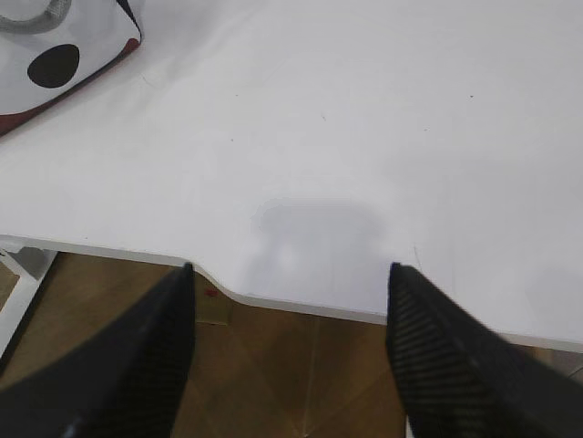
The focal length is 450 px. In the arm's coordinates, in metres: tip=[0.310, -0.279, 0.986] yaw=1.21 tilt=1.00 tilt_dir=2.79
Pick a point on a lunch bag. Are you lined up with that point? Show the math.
Lunch bag: at (65, 55)
Spot straight below the gripper: (289, 409)
Offset right in the picture ≈ -0.214 m
Offset up in the picture ≈ 0.319 m
Picture right, in the arm's axes = (cos(yaw), sin(yaw)) = (cos(1.21), sin(1.21)) = (0.353, 0.936)
Picture up, in the arm's axes = (-sin(yaw), cos(yaw)) = (-0.936, 0.353)
Move = offset right × picture right + offset up × picture up = -0.214 × (0.353, 0.936) + 0.319 × (-0.936, 0.353) = (-0.374, -0.088) m
Target = tip + move = (0.310, -0.279) + (-0.374, -0.088) = (-0.064, -0.367) m
Distance to move = √((-0.374)² + (-0.088)²) = 0.384 m
Lined up (within 0.02 m)? 0.384 ≥ 0.02, so no
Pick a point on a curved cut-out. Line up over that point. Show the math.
Curved cut-out: at (273, 301)
Spot straight below the gripper: (289, 409)
Offset right in the picture ≈ -0.011 m
Offset up in the picture ≈ 0.074 m
Picture right, in the arm's axes = (cos(yaw), sin(yaw)) = (cos(1.21), sin(1.21)) = (0.353, 0.936)
Picture up, in the arm's axes = (-sin(yaw), cos(yaw)) = (-0.936, 0.353)
Move = offset right × picture right + offset up × picture up = -0.011 × (0.353, 0.936) + 0.074 × (-0.936, 0.353) = (-0.073, 0.016) m
Target = tip + move = (0.310, -0.279) + (-0.073, 0.016) = (0.237, -0.263) m
Distance to move = √((-0.073)² + 0.016²) = 0.075 m
Already lined up (within 0.02 m)? 0.075 ≥ 0.02, so no
